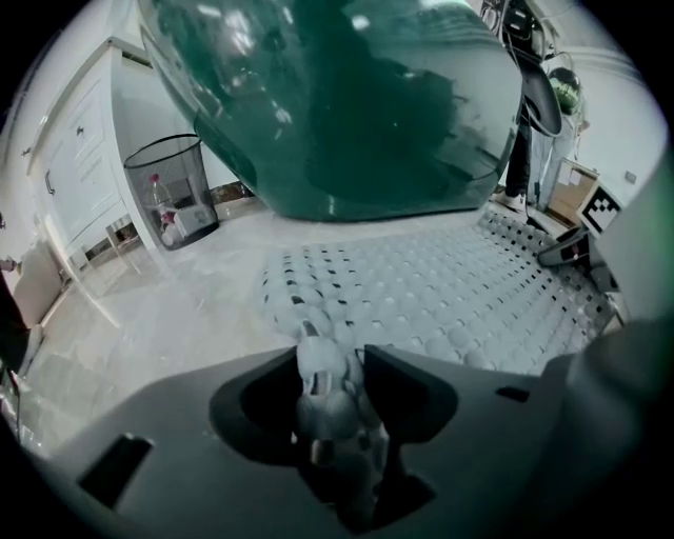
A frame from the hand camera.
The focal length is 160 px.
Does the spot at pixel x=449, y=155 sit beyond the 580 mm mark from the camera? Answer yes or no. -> No.
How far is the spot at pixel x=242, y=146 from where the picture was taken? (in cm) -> 21.9
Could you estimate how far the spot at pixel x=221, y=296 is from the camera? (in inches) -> 7.3
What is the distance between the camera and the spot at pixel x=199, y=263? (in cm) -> 25.6
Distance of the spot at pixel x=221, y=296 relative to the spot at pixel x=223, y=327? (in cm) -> 5.7
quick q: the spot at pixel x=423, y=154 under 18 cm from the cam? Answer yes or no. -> No.
